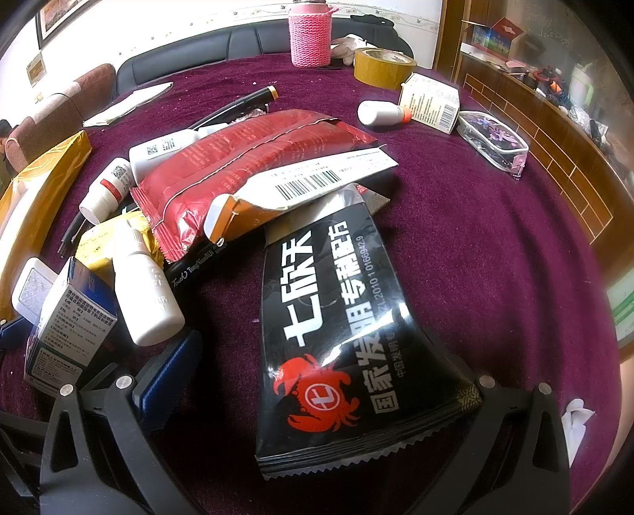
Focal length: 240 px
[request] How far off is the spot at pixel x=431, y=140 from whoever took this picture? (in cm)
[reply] 20.9 centimeters
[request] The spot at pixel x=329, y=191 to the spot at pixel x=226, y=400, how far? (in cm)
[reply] 10.4 centimeters
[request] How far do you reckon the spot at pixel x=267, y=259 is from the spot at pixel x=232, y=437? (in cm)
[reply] 8.1 centimeters
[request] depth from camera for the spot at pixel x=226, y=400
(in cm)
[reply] 9.4 centimeters
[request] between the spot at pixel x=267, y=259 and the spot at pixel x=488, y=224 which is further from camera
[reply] the spot at pixel x=488, y=224
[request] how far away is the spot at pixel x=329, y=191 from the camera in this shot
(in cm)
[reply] 10.2 centimeters
